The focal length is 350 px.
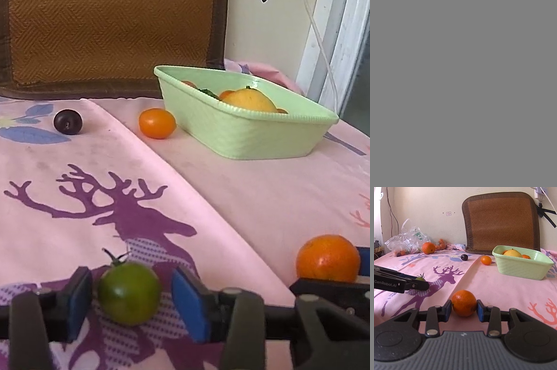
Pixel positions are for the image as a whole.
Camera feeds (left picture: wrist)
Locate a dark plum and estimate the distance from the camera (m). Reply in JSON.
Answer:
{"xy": [67, 121], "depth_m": 0.299}

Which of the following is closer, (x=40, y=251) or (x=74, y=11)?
(x=40, y=251)

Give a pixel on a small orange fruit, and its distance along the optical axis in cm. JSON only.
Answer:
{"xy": [157, 123], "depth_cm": 32.6}

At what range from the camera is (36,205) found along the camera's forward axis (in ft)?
0.679

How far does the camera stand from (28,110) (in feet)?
1.141

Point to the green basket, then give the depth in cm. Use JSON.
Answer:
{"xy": [246, 134], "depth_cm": 30.8}

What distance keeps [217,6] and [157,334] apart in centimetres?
54.3

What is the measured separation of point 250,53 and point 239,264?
0.563 metres

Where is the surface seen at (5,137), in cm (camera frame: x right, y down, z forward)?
(-15.8, -4.4, 28.0)

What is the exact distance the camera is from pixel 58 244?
183 millimetres

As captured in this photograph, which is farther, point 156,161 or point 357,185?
point 357,185

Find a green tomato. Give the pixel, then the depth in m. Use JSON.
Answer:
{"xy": [130, 292], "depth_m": 0.138}

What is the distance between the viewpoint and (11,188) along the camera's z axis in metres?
0.216

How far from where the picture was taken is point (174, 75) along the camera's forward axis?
0.418m

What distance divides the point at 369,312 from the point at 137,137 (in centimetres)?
22.7

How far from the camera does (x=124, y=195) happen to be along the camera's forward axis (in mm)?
239

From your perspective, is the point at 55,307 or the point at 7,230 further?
the point at 7,230

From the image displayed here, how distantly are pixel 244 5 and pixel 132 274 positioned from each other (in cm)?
60.6

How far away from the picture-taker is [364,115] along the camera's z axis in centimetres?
65.6

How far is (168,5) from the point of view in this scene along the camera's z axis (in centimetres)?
49.8

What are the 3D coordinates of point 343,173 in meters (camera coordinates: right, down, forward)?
(0.181, -0.014, 0.370)
